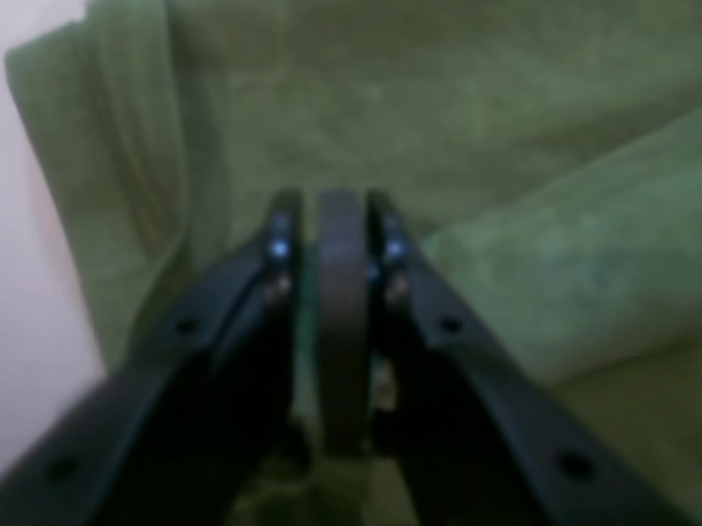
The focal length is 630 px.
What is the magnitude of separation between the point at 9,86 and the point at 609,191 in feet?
0.45

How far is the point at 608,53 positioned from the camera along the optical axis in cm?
14.9

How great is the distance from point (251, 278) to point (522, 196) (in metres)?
0.07

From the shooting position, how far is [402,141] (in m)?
0.14

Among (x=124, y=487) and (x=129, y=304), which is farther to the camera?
(x=129, y=304)

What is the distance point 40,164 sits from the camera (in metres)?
0.14

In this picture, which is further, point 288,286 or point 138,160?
point 138,160

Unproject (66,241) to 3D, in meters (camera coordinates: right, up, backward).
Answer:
(-0.068, 0.005, -0.145)

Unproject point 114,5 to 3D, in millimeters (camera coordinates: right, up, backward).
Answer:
(-53, 58, -137)

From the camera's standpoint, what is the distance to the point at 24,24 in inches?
5.55

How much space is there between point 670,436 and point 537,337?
4.0 cm

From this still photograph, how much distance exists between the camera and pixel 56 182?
14.4 cm

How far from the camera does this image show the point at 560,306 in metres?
0.13

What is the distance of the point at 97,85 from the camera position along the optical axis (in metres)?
0.14

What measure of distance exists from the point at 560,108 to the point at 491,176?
2.4cm

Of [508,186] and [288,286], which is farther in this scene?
[508,186]

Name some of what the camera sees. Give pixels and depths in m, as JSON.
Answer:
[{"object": "t-shirt", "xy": [612, 128], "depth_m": 0.144}]

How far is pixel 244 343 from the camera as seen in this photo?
0.09 m
